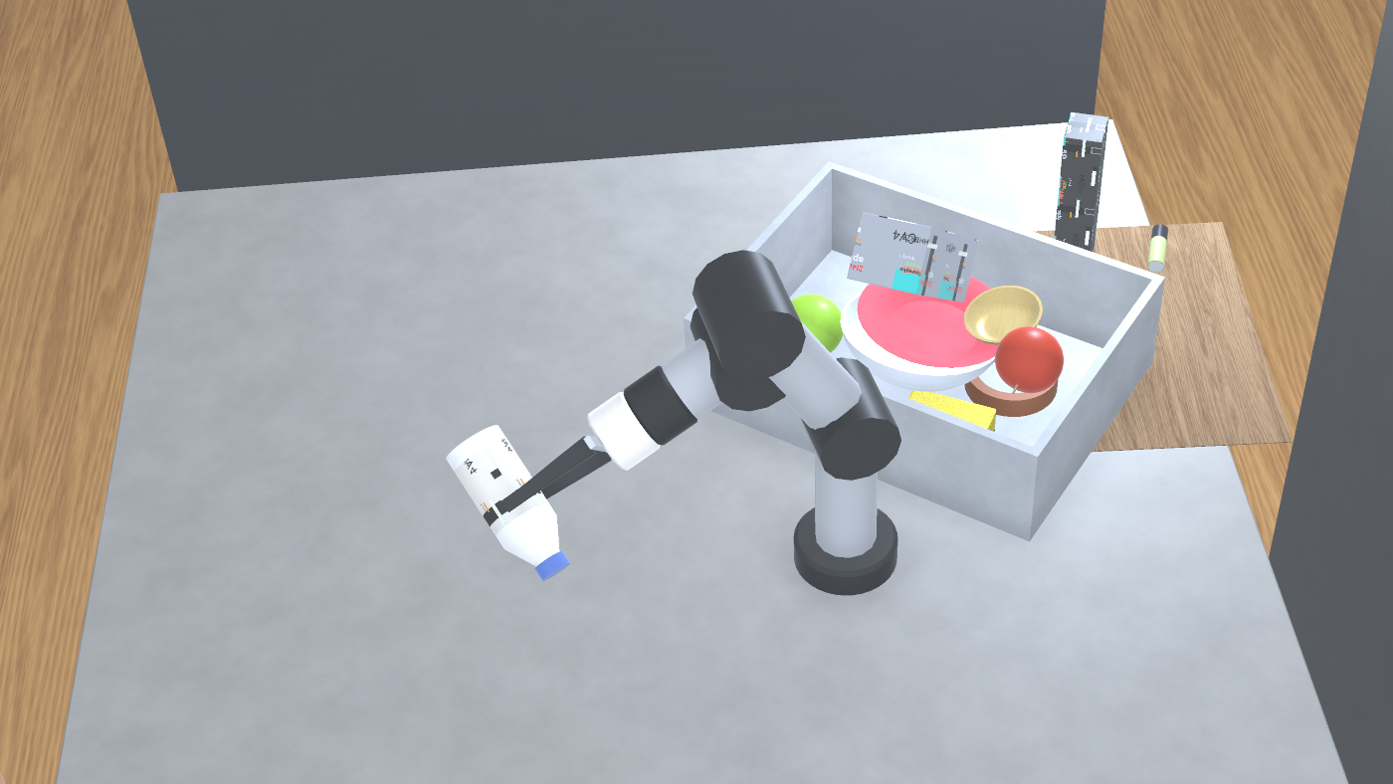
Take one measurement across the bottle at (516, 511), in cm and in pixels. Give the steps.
Actual span: about 14.4 cm
Edge pixels: (469, 437), (556, 573)
Apparent span = sqrt((556 - 469)^2 + (573 - 437)^2) = 161 px
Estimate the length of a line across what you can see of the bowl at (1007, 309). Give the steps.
Actual span: about 8.0 cm
Edge pixels: (967, 329), (1037, 296)
Apparent span = sqrt((1037 - 967)^2 + (329 - 296)^2) = 77 px
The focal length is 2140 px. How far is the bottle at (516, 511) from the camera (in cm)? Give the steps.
Distance = focal length * actual span / apparent span = 2140 * 14.4 / 161 = 191.4 cm
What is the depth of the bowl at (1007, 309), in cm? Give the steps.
Distance = focal length * actual span / apparent span = 2140 * 8.0 / 77 = 222.3 cm
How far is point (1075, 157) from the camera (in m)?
2.305
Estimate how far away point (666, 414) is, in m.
1.892
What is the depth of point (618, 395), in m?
1.913
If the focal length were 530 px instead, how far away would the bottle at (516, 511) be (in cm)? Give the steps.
Distance = focal length * actual span / apparent span = 530 * 14.4 / 161 = 47.4 cm
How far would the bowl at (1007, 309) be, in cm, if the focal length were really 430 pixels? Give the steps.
Distance = focal length * actual span / apparent span = 430 * 8.0 / 77 = 44.7 cm
